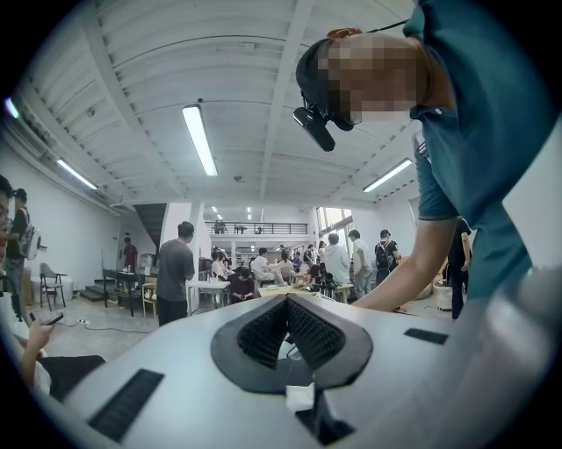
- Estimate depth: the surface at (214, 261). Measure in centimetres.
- About 308.6 cm.
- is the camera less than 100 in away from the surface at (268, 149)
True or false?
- True
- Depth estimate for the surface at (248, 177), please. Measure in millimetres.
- Looks like 2473 mm.
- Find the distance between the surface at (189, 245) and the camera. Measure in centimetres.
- Maybe 238.6 cm.
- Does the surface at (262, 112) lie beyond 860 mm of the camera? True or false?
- True
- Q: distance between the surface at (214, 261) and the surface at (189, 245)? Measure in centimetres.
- Around 89.4 cm, point to point.
